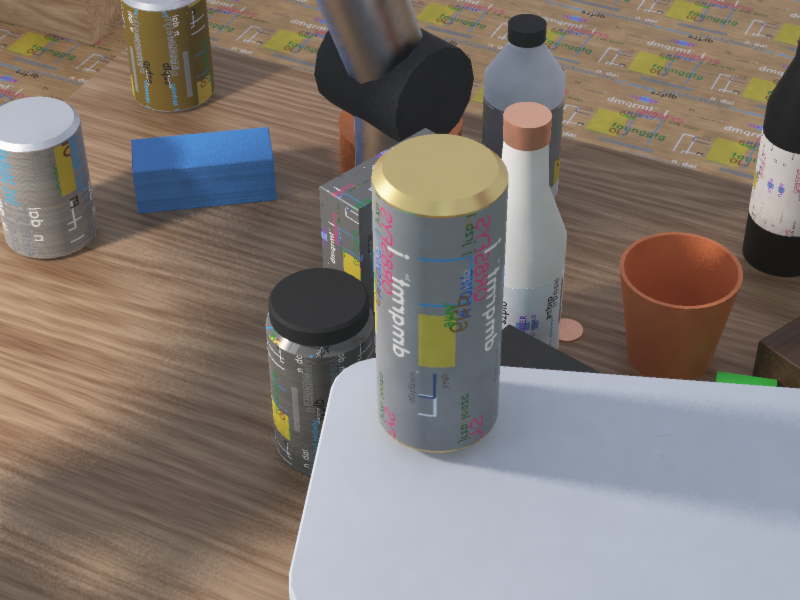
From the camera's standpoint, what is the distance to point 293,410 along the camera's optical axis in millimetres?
1001

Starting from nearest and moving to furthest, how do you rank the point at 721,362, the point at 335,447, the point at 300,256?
the point at 335,447 < the point at 721,362 < the point at 300,256

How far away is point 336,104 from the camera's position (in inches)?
45.21

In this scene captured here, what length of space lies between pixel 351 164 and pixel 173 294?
0.193 m

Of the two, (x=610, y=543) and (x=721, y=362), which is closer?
(x=610, y=543)

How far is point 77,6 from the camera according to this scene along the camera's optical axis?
3245 mm

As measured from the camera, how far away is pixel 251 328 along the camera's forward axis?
1.160 m

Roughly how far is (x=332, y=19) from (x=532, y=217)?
0.200 metres

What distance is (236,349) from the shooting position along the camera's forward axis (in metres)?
1.142

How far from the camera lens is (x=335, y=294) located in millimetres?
980

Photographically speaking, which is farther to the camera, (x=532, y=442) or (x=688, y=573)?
(x=532, y=442)

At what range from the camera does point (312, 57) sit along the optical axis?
3.254 meters

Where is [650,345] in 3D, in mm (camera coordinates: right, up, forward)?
(177, -32, 1087)

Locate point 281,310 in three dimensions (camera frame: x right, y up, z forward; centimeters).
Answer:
(-7.4, -0.7, 96.9)

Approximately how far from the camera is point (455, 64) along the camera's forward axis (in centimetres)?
110.5

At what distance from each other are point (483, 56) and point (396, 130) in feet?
7.218

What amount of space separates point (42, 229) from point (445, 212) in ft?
2.269
